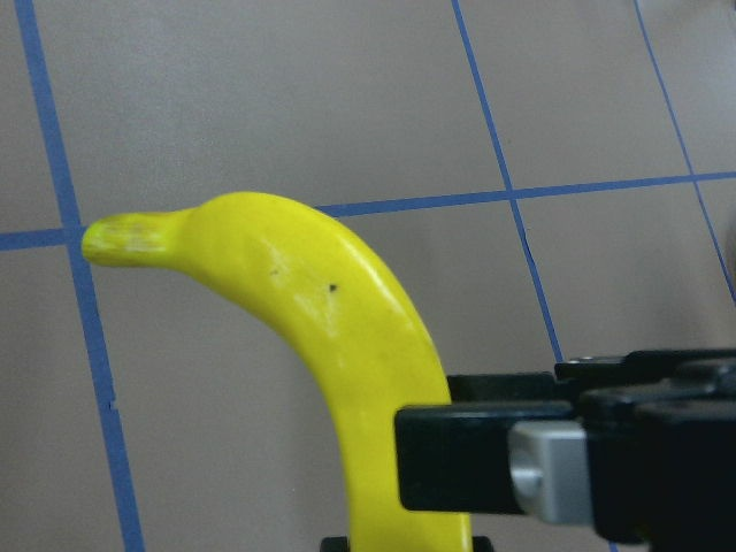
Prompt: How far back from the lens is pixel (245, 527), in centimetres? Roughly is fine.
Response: Approximately 33 cm.

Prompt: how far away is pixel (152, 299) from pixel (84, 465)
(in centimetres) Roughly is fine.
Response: 10 cm

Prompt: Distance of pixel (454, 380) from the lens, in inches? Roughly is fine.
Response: It's roughly 6 in from the lens.

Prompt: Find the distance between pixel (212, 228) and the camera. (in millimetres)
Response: Roughly 157 mm from the viewpoint.

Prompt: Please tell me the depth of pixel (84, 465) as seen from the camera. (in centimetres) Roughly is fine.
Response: Close to 29 cm.

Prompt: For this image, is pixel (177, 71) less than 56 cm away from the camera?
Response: Yes

